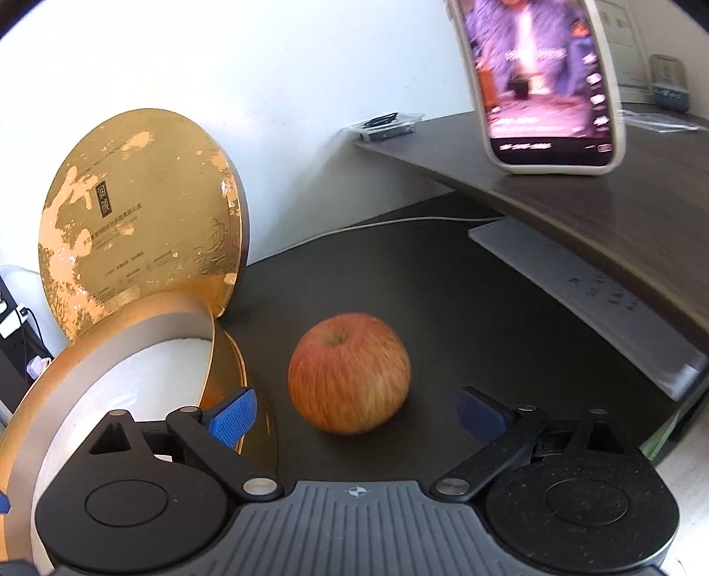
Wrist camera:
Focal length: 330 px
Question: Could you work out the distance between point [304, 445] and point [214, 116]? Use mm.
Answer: 438 millimetres.

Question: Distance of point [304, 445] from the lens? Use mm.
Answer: 220 millimetres.

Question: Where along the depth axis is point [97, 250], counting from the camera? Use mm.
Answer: 336 millimetres.

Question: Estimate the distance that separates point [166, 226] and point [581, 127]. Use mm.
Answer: 413 millimetres.

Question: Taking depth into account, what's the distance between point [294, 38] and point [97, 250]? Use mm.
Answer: 399 millimetres.

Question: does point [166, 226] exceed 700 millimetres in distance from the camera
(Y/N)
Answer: N.

